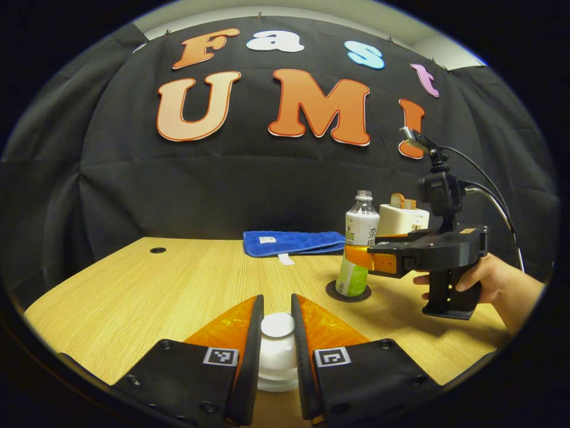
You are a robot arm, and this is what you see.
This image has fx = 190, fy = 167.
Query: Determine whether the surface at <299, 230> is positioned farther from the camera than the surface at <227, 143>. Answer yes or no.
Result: Yes
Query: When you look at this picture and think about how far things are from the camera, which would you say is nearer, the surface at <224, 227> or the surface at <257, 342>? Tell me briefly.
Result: The surface at <257, 342> is in front.
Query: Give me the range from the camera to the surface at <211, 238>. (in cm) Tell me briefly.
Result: I'd say 66.3 cm.
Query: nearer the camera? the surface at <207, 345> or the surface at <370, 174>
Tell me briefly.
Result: Closer: the surface at <207, 345>
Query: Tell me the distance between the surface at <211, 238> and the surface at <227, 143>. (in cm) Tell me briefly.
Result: 39.2 cm
